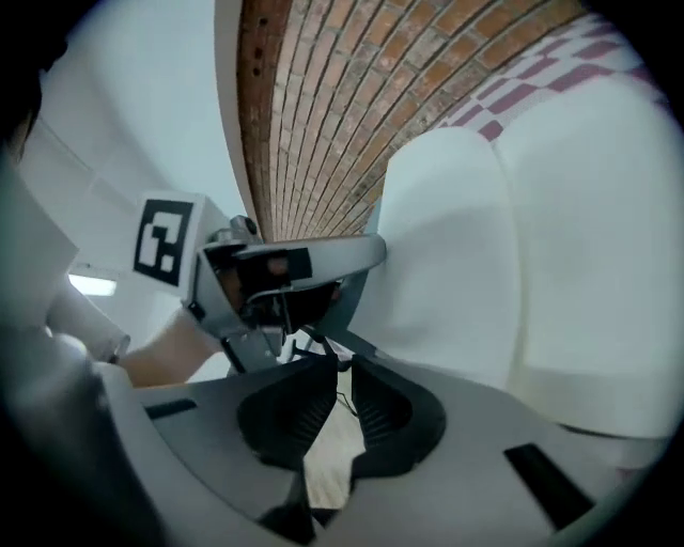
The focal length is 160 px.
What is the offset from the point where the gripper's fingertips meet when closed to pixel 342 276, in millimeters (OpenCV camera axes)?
(6, -52, 1)

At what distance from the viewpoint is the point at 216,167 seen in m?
0.676

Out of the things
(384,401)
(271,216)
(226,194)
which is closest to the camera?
(384,401)

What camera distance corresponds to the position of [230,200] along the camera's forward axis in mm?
1010

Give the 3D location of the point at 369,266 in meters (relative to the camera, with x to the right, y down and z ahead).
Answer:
(0.019, -0.006, 0.118)

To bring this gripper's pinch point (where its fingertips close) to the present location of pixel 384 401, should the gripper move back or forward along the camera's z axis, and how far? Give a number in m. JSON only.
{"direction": "back", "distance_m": 0.040}

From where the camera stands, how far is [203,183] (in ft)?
2.931

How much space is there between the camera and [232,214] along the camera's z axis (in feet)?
4.138

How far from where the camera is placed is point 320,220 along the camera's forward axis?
1.082m

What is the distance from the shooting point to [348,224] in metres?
0.989

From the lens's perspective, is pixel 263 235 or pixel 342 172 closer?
pixel 342 172

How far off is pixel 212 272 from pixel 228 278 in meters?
0.013

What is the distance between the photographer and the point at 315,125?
18.50 inches

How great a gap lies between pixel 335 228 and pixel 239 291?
1.057 meters

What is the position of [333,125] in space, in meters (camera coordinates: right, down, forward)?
(-0.035, -0.527, 0.452)

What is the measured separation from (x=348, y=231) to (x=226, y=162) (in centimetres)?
82.1

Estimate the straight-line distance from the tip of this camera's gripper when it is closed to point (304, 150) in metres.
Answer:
0.790

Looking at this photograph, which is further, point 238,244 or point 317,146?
point 317,146

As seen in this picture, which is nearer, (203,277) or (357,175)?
(203,277)

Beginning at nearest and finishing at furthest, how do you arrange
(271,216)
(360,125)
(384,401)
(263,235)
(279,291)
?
(384,401), (279,291), (360,125), (271,216), (263,235)

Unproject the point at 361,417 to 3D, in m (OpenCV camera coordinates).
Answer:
(0.011, 0.090, 0.083)

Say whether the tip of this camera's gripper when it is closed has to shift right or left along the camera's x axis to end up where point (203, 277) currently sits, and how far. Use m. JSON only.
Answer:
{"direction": "left", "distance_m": 0.067}

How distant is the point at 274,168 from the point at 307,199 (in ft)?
0.858

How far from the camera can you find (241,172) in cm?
74.2

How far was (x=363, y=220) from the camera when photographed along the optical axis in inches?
35.07

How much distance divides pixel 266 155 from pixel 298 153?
0.219 metres

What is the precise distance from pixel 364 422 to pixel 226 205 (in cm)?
161.2
